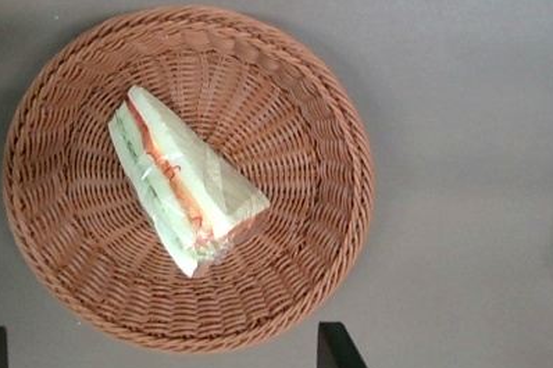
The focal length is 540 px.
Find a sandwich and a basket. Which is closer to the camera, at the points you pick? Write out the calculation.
Sandwich: at (182, 179), depth ≈ 37.3 cm
Basket: at (63, 89), depth ≈ 41.2 cm
Comparison: 37.3 < 41.2
Answer: sandwich
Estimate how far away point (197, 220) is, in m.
0.36
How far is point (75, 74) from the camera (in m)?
0.41
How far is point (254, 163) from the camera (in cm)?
45.2
